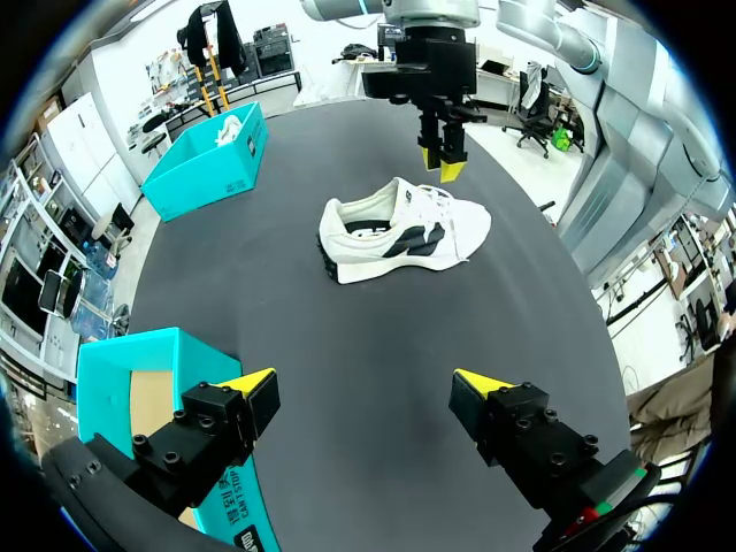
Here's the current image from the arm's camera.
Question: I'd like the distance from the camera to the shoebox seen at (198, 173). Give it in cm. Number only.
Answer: 42.1

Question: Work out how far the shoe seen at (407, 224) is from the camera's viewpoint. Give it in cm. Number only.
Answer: 31.5

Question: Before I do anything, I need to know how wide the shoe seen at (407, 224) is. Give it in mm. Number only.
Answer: 132

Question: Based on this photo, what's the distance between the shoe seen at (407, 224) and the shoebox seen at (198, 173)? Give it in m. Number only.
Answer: 0.487

